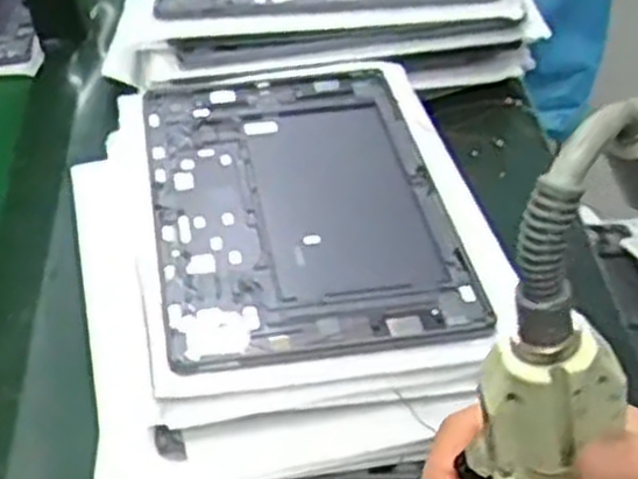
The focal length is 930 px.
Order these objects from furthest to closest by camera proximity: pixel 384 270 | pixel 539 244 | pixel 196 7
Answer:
pixel 196 7 → pixel 384 270 → pixel 539 244

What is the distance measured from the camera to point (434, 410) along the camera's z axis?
1.527ft

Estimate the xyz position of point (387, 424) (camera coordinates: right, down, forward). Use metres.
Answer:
(0.034, 0.092, 0.464)

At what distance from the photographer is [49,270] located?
58.1cm

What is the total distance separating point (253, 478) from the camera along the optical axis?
1.505ft

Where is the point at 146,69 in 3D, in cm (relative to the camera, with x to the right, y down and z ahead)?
(-12.8, -12.5, 69.2)

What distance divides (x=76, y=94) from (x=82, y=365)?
282mm

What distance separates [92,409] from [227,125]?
21.5 centimetres

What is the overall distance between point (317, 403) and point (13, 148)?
361 millimetres

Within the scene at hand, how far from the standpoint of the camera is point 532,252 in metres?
0.266

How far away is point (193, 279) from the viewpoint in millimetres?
505

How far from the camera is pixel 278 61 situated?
0.663 meters

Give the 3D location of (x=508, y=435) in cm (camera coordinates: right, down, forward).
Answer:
(6.1, 6.3, 30.3)

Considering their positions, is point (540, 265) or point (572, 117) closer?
point (540, 265)

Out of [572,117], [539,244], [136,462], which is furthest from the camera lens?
[572,117]

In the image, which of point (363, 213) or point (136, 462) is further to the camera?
point (363, 213)

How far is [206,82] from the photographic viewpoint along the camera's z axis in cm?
65.3

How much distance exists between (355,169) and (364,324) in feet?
0.431

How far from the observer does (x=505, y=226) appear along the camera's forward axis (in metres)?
0.657

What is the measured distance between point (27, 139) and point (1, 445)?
0.283 m

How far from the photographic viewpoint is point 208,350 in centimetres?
46.8

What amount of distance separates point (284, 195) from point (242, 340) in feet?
0.373

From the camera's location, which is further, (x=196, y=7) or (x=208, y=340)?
(x=196, y=7)
